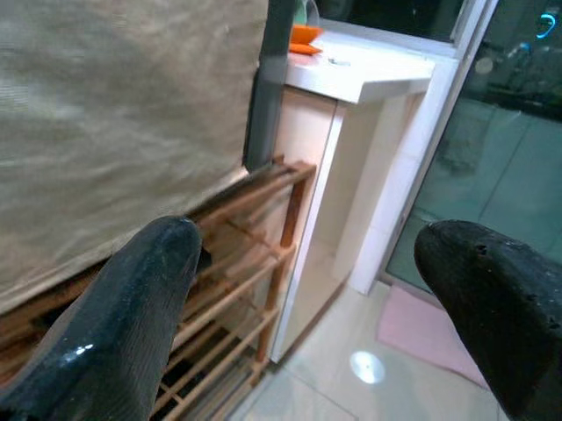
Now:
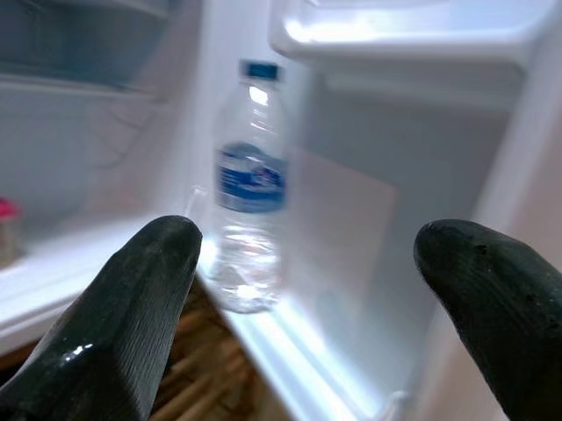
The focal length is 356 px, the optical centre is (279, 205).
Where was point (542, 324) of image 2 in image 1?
on the gripper
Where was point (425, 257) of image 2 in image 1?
on the gripper
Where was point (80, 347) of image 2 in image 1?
on the gripper
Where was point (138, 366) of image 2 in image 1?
on the gripper
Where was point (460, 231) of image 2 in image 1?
on the gripper
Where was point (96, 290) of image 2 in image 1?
on the gripper
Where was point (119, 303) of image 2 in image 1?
on the gripper
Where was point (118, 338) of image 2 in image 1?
on the gripper
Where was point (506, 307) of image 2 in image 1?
on the gripper
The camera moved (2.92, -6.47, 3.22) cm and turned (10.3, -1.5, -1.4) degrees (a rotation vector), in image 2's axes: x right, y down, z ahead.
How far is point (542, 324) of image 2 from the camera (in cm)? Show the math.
Match in image 1: it moves with the camera, so can't triangulate
Estimated depth ≈ 6.1 cm
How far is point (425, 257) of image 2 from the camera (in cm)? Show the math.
Match in image 1: it moves with the camera, so can't triangulate
Estimated depth ≈ 9.7 cm
